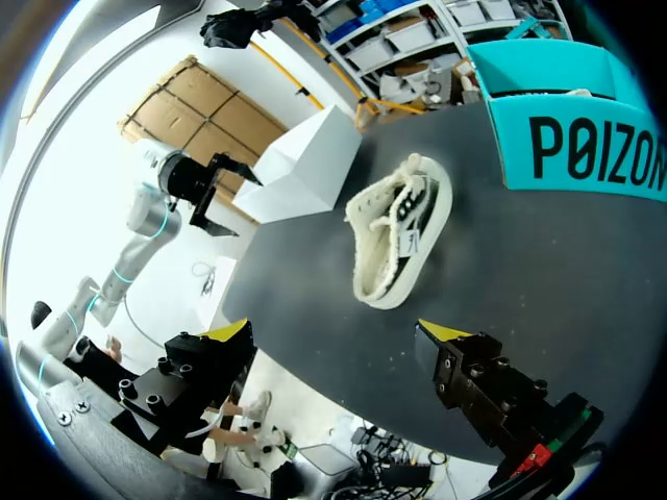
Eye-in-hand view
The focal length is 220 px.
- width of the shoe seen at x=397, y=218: 139 millimetres
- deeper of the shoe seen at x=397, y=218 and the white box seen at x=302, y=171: the white box
